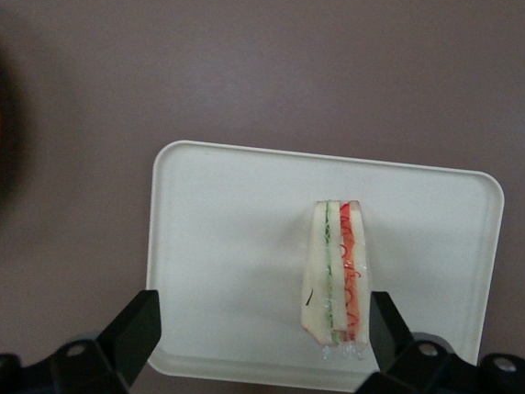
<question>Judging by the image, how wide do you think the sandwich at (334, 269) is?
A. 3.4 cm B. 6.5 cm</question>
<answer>B</answer>
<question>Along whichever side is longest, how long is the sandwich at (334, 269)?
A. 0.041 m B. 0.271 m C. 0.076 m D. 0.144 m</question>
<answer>D</answer>
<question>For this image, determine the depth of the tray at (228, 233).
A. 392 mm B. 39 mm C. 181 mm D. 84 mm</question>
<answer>A</answer>
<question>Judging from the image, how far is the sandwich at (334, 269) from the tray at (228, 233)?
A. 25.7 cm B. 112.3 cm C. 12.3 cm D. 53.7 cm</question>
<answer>C</answer>
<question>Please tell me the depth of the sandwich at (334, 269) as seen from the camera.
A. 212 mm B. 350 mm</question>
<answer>B</answer>
